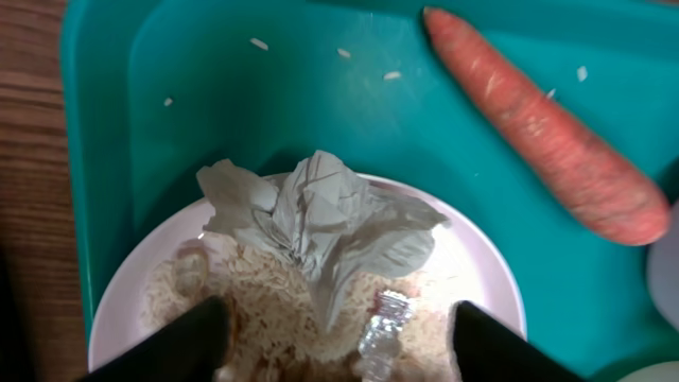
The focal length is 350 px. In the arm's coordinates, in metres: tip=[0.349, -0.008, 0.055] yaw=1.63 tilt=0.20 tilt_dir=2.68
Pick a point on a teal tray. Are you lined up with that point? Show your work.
Teal tray: at (281, 102)
Where the gripper would land: (333, 292)
Gap right in the image ≈ -0.017 m
Gap up in the image ≈ 0.055 m
Image right, in the arm's axes = (cos(yaw), sin(yaw)) = (cos(1.63), sin(1.63)) = (-0.059, 0.998)
Image up, in the arm's axes = (-sin(yaw), cos(yaw)) = (-0.998, -0.059)
Move = gap right × image right + gap up × image up = -0.017 × (-0.059, 0.998) + 0.055 × (-0.998, -0.059) = (-0.054, -0.020) m
Goal = tip + move = (0.349, -0.008) + (-0.054, -0.020) = (0.295, -0.028) m
Length of the move = √((-0.054)² + (-0.020)²) = 0.058 m
Lined up (within 0.02 m)? 0.058 ≥ 0.02, so no
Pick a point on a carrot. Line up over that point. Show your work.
Carrot: at (605, 191)
Where the gripper would land: (333, 292)
Gap right in the image ≈ 0.107 m
Gap up in the image ≈ 0.024 m
Image right, in the arm's axes = (cos(yaw), sin(yaw)) = (cos(1.63), sin(1.63)) = (-0.059, 0.998)
Image up, in the arm's axes = (-sin(yaw), cos(yaw)) = (-0.998, -0.059)
Move = gap right × image right + gap up × image up = 0.107 × (-0.059, 0.998) + 0.024 × (-0.998, -0.059) = (-0.030, 0.105) m
Goal = tip + move = (0.349, -0.008) + (-0.030, 0.105) = (0.319, 0.097) m
Length of the move = √((-0.030)² + 0.105²) = 0.109 m
Lined up to begin with (within 0.02 m)? 0.109 ≥ 0.02, so no
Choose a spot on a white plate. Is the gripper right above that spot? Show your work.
White plate: at (468, 253)
Where the gripper would land: (333, 292)
Gap right in the image ≈ 0.061 m
Gap up in the image ≈ -0.008 m, ignoring height (the point only appears above the landing spot because of the viewpoint)
Image right, in the arm's axes = (cos(yaw), sin(yaw)) = (cos(1.63), sin(1.63)) = (-0.059, 0.998)
Image up, in the arm's axes = (-sin(yaw), cos(yaw)) = (-0.998, -0.059)
Move = gap right × image right + gap up × image up = 0.061 × (-0.059, 0.998) + (-0.008) × (-0.998, -0.059) = (0.004, 0.061) m
Goal = tip + move = (0.349, -0.008) + (0.004, 0.061) = (0.353, 0.053) m
Length of the move = √(0.004² + 0.061²) = 0.061 m
Lined up (within 0.02 m)? 0.061 ≥ 0.02, so no
